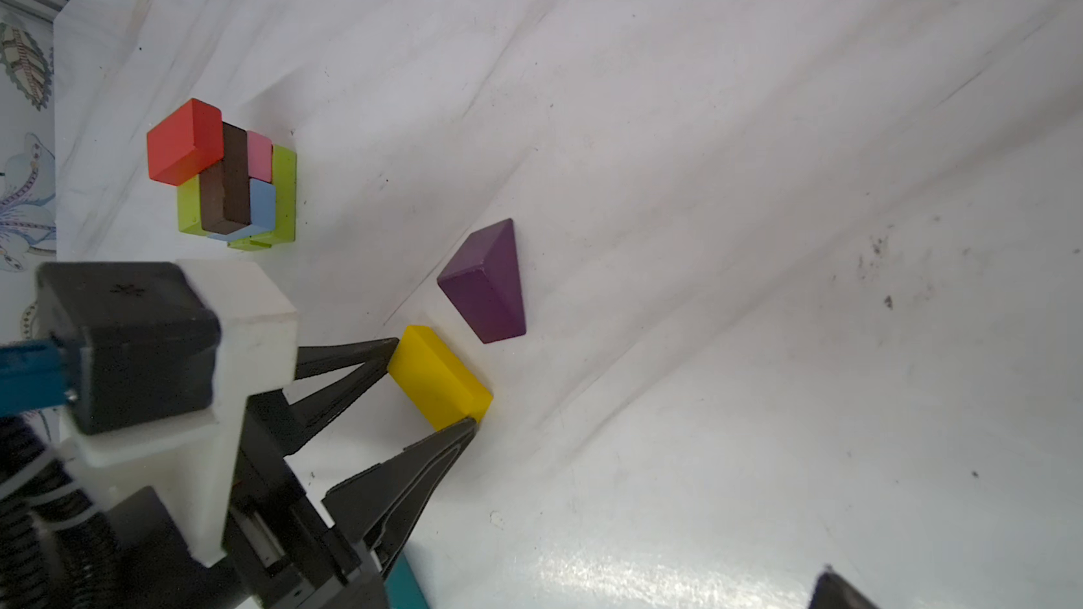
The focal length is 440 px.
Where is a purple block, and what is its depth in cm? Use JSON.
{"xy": [478, 279], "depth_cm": 20.2}
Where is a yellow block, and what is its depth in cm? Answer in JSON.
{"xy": [431, 374], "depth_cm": 23.2}
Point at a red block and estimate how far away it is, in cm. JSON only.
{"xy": [185, 141], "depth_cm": 26.3}
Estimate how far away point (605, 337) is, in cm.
20.3
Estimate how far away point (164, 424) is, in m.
0.116
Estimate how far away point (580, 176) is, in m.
0.210
